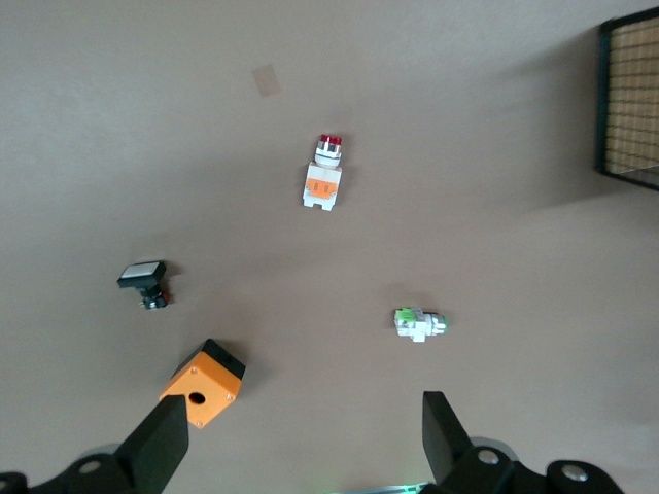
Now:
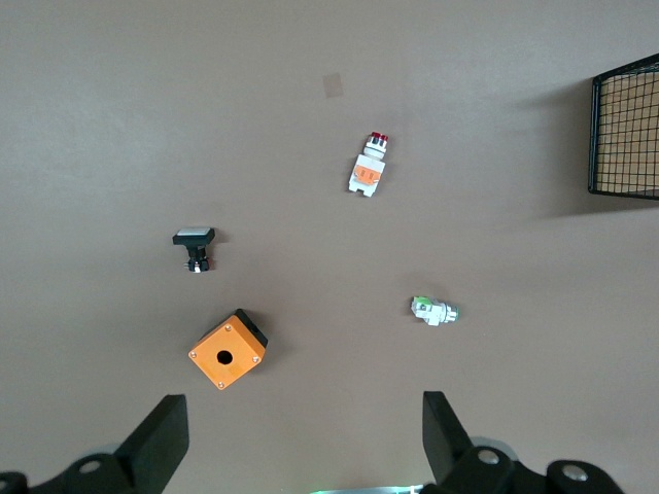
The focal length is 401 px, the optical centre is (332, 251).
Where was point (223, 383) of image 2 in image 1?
[201, 422]
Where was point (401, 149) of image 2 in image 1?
[360, 148]
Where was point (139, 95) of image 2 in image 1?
[42, 123]
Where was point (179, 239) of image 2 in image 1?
[125, 281]
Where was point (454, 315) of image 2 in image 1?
[442, 327]
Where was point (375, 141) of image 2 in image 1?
[325, 147]
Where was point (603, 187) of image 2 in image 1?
[615, 167]
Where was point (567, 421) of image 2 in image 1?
[577, 414]
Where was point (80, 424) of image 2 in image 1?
[77, 457]
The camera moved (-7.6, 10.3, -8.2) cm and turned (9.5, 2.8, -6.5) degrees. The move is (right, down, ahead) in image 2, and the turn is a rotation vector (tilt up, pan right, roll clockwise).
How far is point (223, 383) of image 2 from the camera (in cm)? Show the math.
Match in image 1: (201, 422)
Lens distortion: small
With the camera's turn undone = (201, 422) rotated by (-9.5, -2.8, 6.5) degrees = (141, 492)
Shift in y = 492 − 383 = 109 px
Pixels from centre = 492 − 251 = 241 px
Depth = (focal length × move down − pixels from centre × move ahead) / shift = (401 × 10.3 − 241 × (-8.2)) / 109 = (4130.3 − (-1976.2)) / 109 = 6106.5 / 109 = 56.0 cm
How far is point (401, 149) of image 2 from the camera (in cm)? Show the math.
Match in image 1: (360, 148)
Lens distortion: small
With the camera's turn undone = (360, 148) rotated by (-9.5, -2.8, 6.5) degrees = (347, 219)
Shift in y = 219 − 149 = 70 px
Pixels from centre = 219 − 251 = -32 px
Depth = (focal length × move down − pixels from centre × move ahead) / shift = (401 × 10.3 − (-32) × (-8.2)) / 70 = (4130.3 − 262.4) / 70 = 3867.9 / 70 = 55.3 cm
